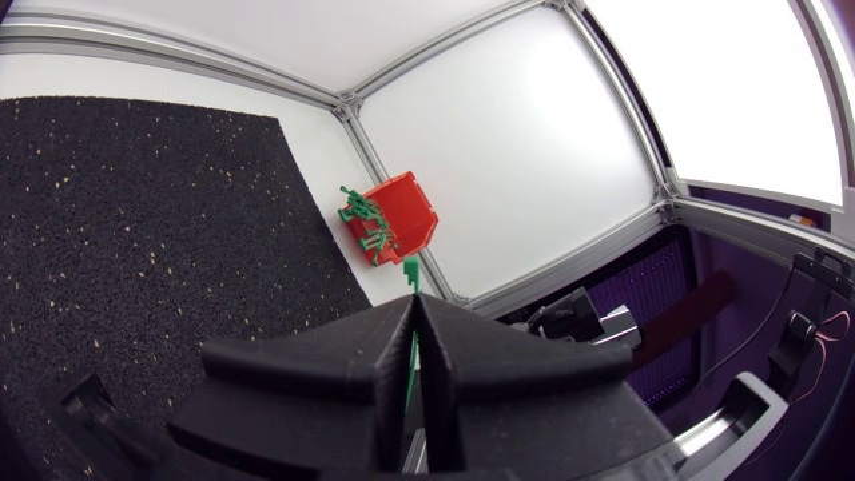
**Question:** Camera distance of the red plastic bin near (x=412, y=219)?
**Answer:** 0.75 metres

